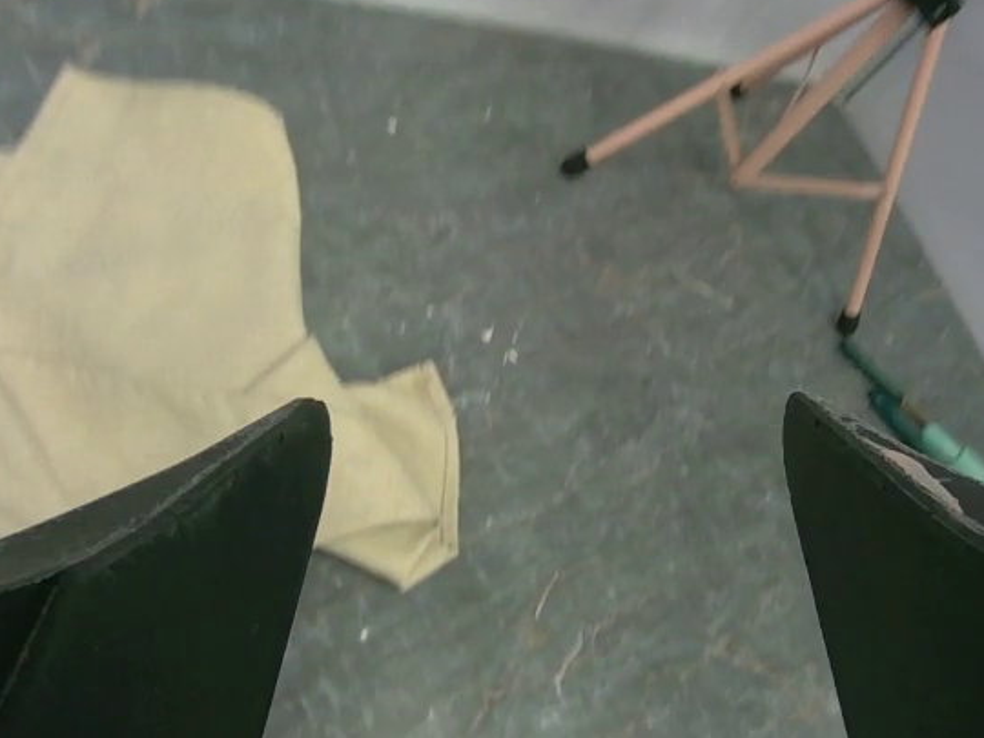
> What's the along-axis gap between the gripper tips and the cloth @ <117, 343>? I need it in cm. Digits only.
20.2
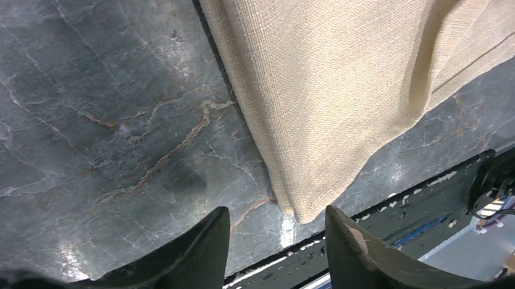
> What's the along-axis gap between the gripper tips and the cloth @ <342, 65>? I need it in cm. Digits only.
6.3
